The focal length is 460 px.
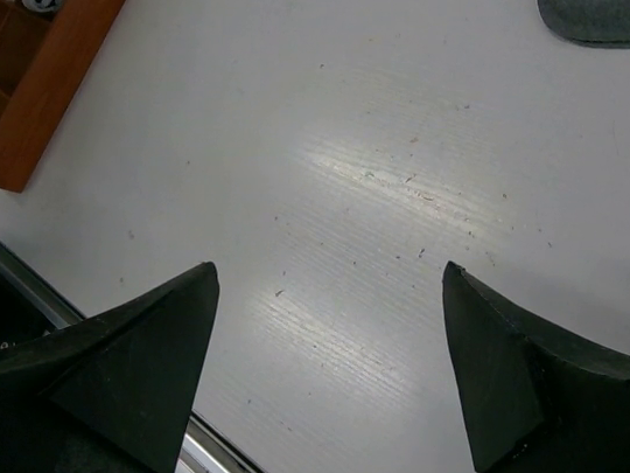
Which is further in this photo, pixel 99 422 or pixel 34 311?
pixel 34 311

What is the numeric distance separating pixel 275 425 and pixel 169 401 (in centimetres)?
23.0

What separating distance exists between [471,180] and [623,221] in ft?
0.29

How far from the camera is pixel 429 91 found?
0.32 meters

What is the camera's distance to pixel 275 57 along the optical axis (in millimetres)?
386

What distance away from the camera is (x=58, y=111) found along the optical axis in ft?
1.64

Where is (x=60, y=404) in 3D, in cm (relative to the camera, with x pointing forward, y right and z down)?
(7.2, -3.8, 2.5)

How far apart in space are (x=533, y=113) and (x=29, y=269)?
0.49m

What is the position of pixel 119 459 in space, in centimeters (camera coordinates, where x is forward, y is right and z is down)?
(9.0, -3.7, 4.2)

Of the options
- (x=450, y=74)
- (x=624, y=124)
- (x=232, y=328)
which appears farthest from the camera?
(x=232, y=328)

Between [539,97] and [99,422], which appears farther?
[539,97]

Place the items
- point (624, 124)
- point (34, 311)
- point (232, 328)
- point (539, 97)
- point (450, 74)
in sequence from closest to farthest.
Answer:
point (624, 124) < point (539, 97) < point (450, 74) < point (232, 328) < point (34, 311)

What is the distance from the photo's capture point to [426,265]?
29.6 cm

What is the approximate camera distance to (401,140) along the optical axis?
32.0 cm

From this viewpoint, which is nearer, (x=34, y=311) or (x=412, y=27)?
(x=412, y=27)

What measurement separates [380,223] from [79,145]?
343 millimetres

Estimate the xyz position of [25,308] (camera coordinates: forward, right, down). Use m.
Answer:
(0.455, -0.276, 0.069)

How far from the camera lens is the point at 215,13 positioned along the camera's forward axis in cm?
42.9

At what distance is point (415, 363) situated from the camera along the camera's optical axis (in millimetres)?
288

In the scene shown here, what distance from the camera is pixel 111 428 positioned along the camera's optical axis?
0.09 meters

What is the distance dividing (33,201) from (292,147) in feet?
1.03

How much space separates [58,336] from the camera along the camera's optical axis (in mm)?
92

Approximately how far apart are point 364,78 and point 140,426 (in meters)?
0.30
